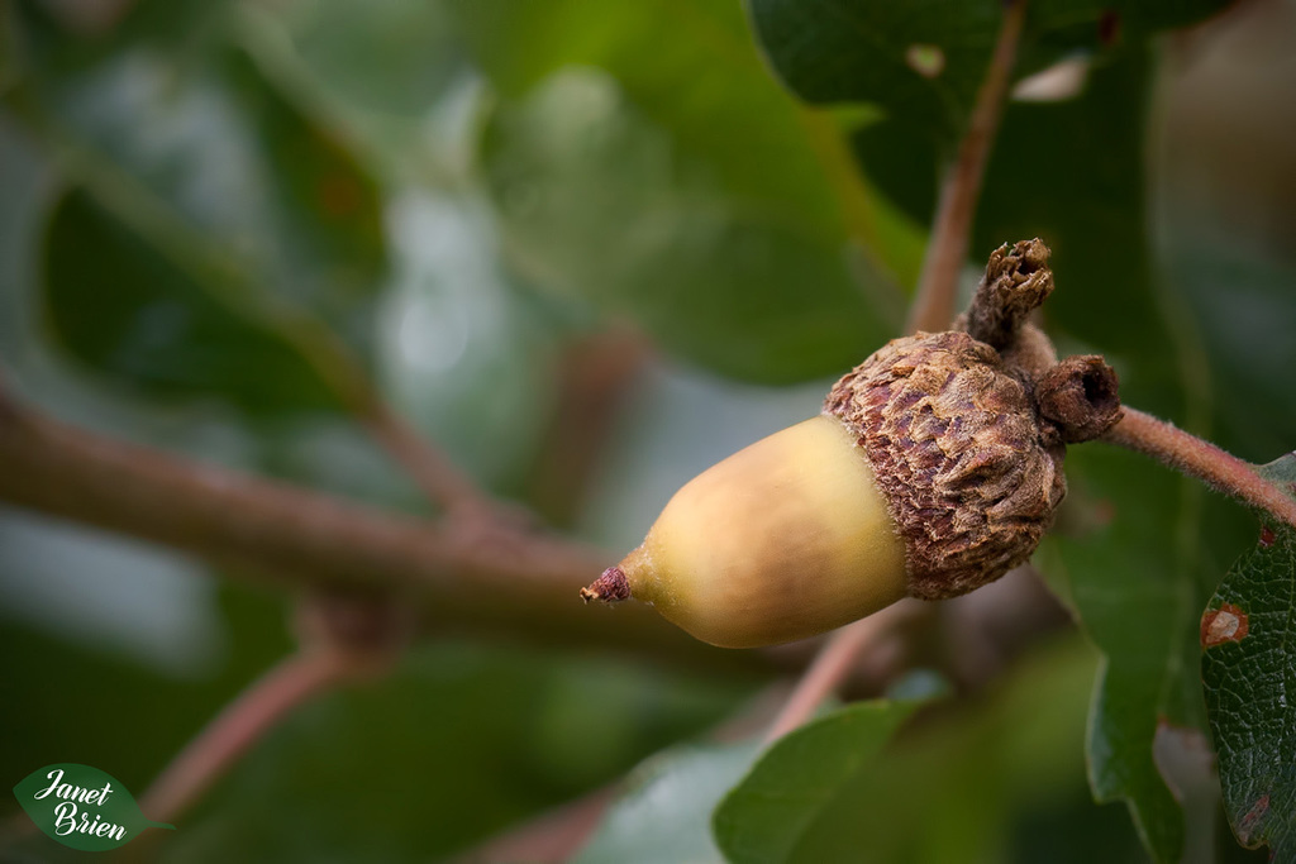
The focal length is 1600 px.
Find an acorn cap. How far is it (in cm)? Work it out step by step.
Location: (954, 456)
Opposite edges: (903, 339), (1004, 573)
Size in the image = √((1004 − 903)² + (573 − 339)²) = 255 px
True size ≈ 1.4 cm
Depth = focal length × true size / size in the image = 1600 × 1.4 / 255 = 8.8 cm
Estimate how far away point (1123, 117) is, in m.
0.114
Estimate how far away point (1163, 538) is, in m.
0.109
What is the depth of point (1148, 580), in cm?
10.5
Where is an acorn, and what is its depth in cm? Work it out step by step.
Location: (880, 481)
Opposite edges: (585, 597), (1097, 361)
Size in the image = √((1097 − 585)² + (597 − 361)²) = 564 px
True size ≈ 3.0 cm
Depth = focal length × true size / size in the image = 1600 × 3.0 / 564 = 8.5 cm
